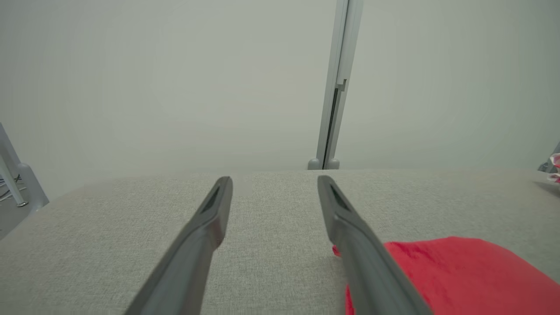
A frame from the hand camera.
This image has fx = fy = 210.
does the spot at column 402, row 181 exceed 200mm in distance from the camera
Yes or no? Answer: Yes.
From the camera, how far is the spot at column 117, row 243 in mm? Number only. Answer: 237
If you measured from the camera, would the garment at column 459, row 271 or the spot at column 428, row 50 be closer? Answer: garment at column 459, row 271
